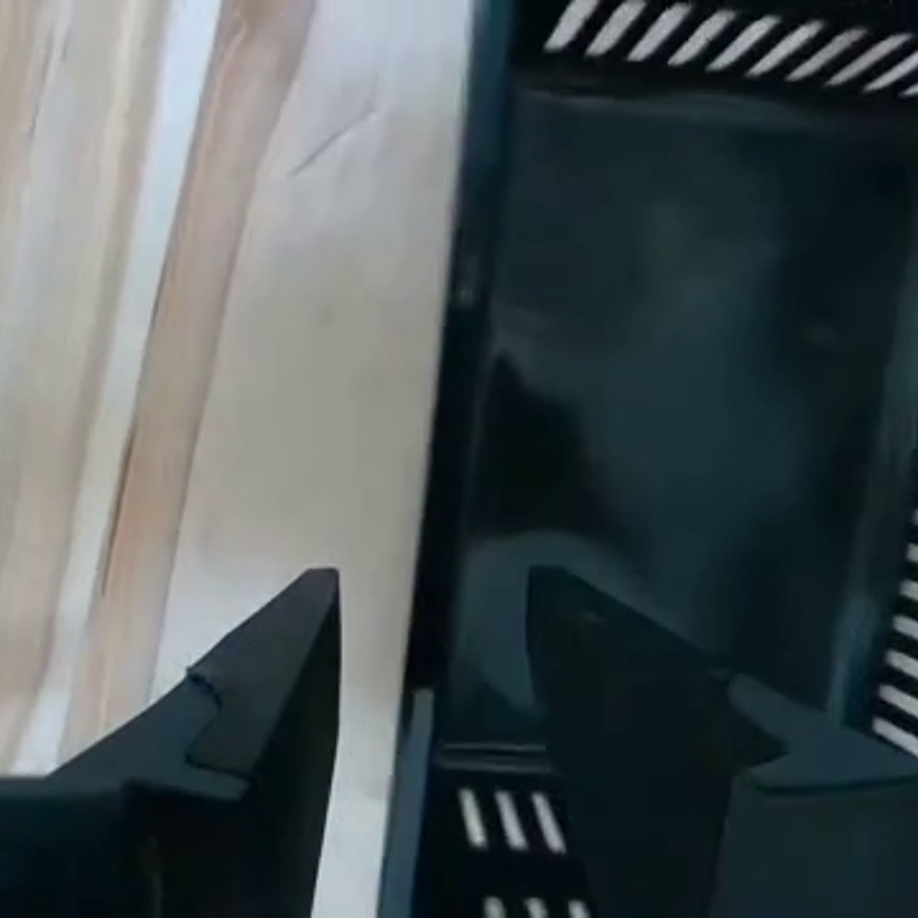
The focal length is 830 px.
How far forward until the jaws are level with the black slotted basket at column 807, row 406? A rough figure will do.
Around 2 inches

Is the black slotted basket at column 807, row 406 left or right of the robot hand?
Right

